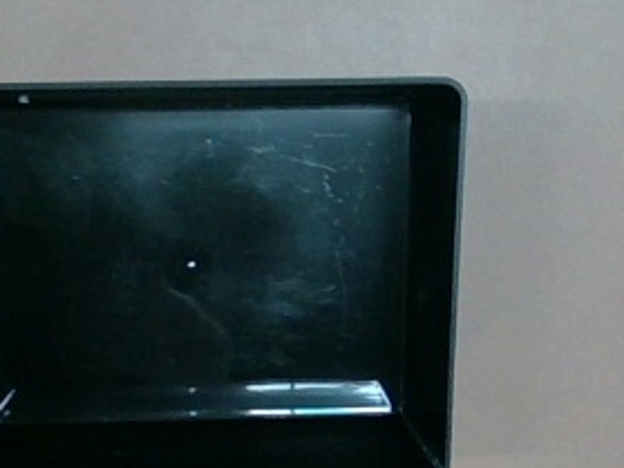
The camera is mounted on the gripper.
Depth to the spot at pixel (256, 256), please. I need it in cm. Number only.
60.6
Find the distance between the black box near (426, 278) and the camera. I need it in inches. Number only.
22.2
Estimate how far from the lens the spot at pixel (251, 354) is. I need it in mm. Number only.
617
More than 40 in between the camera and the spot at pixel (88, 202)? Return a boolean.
False
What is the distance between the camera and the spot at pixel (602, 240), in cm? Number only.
62.5
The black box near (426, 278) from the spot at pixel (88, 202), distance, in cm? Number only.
23.3
